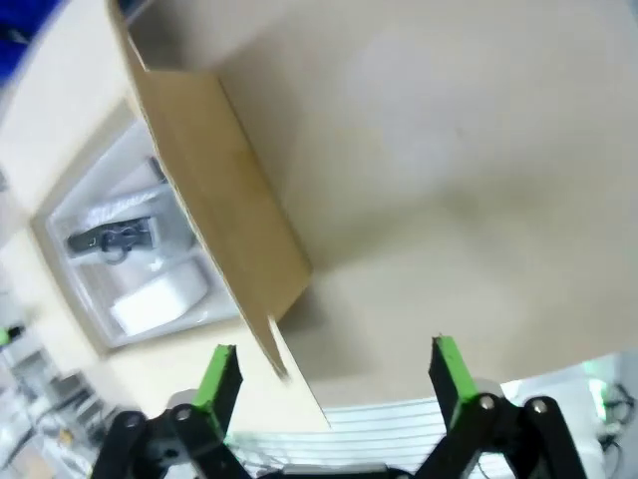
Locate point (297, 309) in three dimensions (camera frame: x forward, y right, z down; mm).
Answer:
(415, -27, 70)

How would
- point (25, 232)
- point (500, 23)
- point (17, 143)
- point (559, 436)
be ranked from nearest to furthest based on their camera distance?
1. point (559, 436)
2. point (500, 23)
3. point (17, 143)
4. point (25, 232)

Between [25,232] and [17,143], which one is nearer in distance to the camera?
[17,143]

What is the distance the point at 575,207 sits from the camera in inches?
10.63

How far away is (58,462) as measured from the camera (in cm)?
200.8

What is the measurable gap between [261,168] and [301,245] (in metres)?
0.092

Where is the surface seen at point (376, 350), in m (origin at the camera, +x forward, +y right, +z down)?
(0.399, 0.064, 0.116)

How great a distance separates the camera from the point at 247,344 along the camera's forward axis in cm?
31.8

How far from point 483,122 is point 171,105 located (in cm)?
26.7

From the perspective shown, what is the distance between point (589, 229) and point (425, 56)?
21.9cm

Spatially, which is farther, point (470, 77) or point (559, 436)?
point (470, 77)

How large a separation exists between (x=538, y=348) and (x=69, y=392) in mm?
2300

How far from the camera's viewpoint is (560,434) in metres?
0.074

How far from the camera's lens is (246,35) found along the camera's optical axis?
314 mm

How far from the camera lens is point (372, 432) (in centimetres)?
63.5

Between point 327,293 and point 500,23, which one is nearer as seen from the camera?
point 500,23

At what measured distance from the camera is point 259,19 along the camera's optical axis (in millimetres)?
303

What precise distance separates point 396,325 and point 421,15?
1.017ft

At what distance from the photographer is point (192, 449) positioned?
8.4 centimetres

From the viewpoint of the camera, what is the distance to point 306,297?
0.404m

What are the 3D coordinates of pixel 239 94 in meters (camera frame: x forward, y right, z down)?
(0.340, -0.083, -0.159)

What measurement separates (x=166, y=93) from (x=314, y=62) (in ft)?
0.450

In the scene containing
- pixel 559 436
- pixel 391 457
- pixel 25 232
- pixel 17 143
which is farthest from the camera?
pixel 391 457
